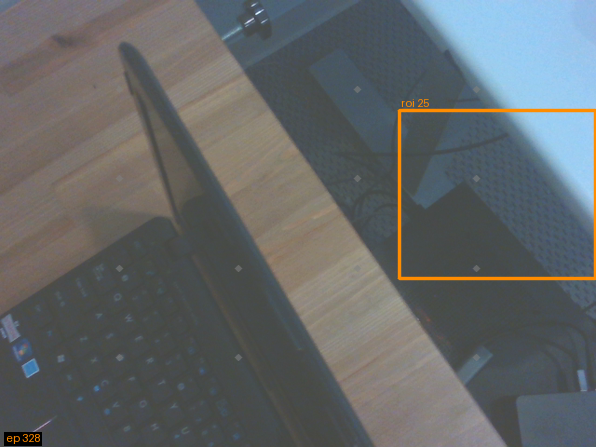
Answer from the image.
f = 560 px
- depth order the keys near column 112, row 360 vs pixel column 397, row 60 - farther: Pixel column 397, row 60.
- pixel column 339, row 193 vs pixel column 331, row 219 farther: Pixel column 339, row 193.
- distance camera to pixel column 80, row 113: 479 mm.
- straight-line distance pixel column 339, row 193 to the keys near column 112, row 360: 842 mm.
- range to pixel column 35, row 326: 416 mm.
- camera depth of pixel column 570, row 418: 604 mm.
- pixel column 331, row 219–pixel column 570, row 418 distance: 379 mm.
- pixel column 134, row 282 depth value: 415 mm.
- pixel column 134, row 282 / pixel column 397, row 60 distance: 1005 mm.
